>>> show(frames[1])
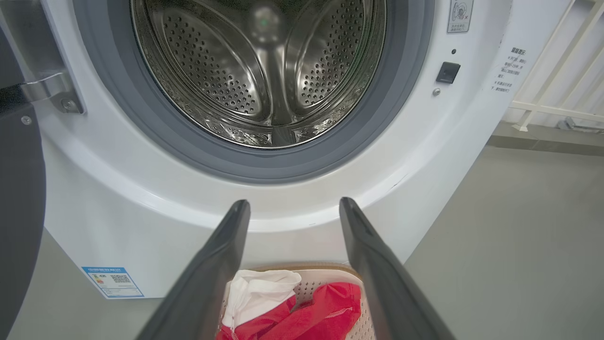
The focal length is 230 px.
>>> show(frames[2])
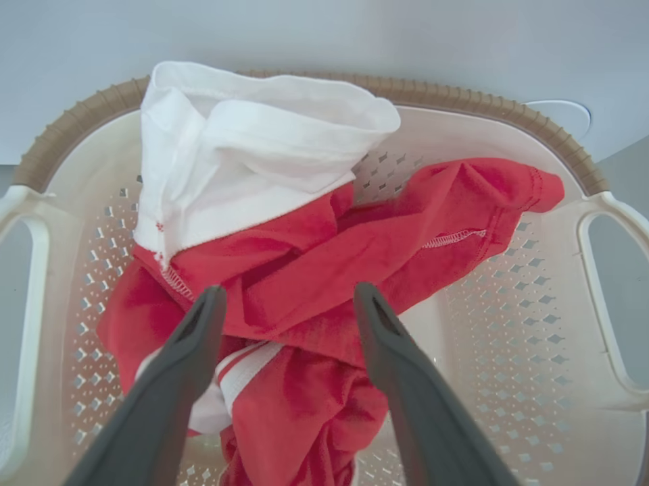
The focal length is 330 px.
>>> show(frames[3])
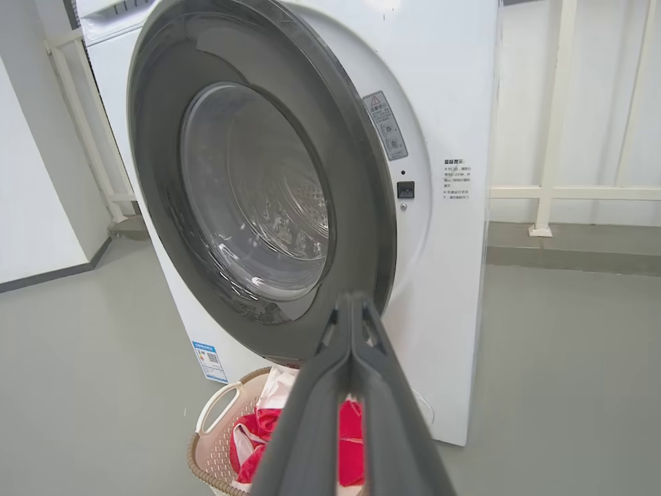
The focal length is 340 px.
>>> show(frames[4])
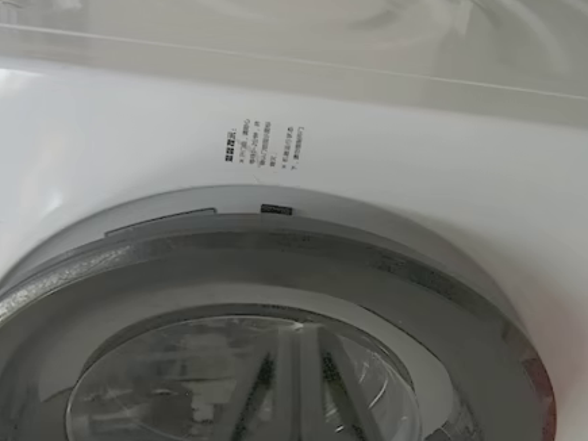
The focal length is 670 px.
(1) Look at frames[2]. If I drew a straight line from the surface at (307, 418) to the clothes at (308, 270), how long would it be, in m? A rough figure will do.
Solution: 0.07m or so.
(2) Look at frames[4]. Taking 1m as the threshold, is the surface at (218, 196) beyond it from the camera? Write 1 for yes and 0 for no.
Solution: 0
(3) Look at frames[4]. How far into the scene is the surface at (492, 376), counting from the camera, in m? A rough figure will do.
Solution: Its depth is about 0.46m.
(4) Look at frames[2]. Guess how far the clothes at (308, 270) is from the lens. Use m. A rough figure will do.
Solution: 0.18m.
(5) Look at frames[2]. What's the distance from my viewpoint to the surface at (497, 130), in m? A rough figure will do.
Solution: Somewhere near 0.21m.
